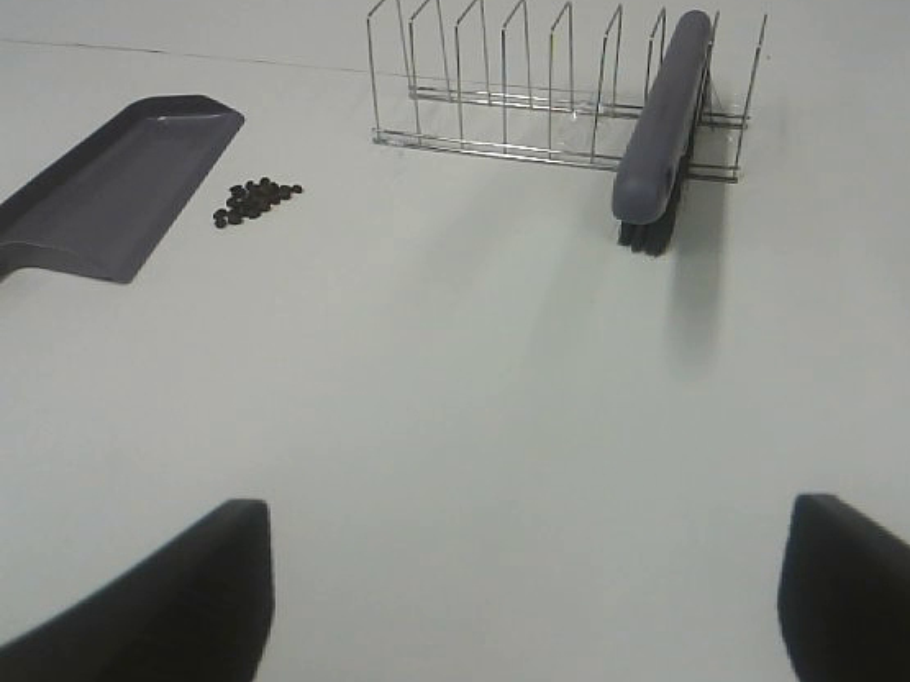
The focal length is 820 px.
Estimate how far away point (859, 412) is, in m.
0.470
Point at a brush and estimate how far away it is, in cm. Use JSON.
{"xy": [661, 125], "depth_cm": 48.2}
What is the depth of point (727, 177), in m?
0.638
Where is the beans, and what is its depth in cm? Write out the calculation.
Pixel: (256, 202)
Edges: (214, 213), (291, 185)
Size in pixels = sqrt((291 - 214)^2 + (213 - 185)^2) = 82 px
Real size ≈ 6.0 cm
Distance from the camera = focal length * real size / size in pixels = 820 * 6.0 / 82 = 60.0 cm
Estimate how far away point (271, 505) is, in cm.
42.6
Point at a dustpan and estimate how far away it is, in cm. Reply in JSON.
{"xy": [102, 199], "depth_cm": 61.8}
